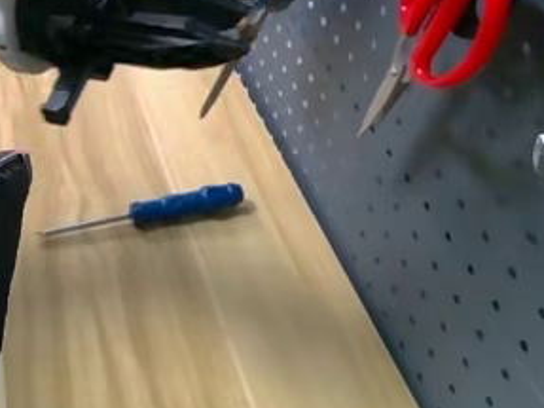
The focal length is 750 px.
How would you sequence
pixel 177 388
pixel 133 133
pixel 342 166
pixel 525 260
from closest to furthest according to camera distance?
pixel 525 260 < pixel 177 388 < pixel 342 166 < pixel 133 133

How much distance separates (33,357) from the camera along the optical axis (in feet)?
1.49

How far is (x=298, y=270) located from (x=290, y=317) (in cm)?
4.3

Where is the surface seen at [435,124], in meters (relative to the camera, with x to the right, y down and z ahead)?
(0.088, -0.044, 0.411)

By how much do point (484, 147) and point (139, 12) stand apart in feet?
0.61

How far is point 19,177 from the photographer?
0.10 m

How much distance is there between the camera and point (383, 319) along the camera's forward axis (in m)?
0.50

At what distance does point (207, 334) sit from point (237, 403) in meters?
0.05

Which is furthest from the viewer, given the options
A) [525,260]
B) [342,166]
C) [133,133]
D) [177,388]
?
[133,133]

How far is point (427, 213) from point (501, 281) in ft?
0.23

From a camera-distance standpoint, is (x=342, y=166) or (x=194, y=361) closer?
(x=194, y=361)

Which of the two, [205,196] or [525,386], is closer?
[525,386]

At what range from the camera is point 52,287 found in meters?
0.49

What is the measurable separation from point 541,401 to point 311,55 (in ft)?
0.99

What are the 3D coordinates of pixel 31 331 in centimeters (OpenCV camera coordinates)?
(-15.1, 7.9, 46.8)

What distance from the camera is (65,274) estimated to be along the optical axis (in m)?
0.51

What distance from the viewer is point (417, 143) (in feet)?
1.42

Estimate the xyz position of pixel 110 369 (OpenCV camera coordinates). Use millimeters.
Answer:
(-98, 99, 457)

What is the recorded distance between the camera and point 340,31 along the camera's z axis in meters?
0.52

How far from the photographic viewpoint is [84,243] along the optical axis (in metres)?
0.53

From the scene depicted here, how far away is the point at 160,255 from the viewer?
52.7 centimetres

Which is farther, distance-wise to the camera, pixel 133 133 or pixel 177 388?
pixel 133 133

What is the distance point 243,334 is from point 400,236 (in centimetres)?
11.7
